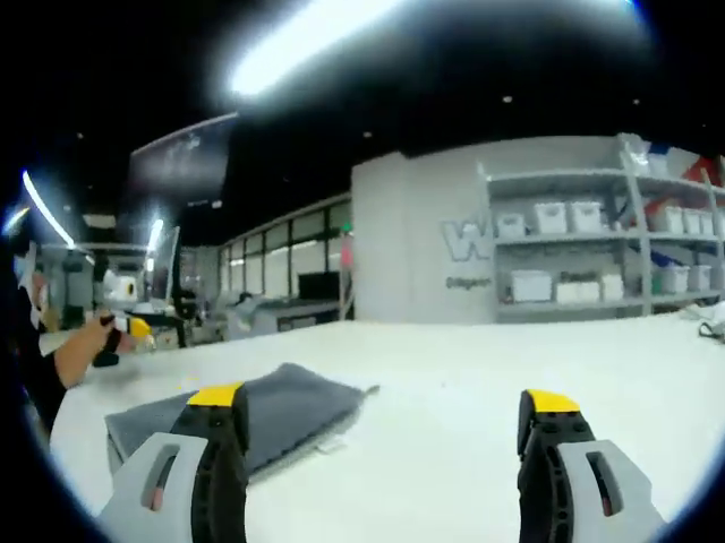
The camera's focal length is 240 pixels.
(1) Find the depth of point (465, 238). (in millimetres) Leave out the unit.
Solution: 2519
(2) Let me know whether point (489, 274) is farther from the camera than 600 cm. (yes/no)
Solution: no
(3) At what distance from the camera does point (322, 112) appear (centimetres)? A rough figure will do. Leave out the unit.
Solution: 207
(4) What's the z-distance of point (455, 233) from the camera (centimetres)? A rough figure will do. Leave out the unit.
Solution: 257
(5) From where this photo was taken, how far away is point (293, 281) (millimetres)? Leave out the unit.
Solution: 4452
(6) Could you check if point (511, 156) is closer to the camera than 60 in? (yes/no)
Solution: no
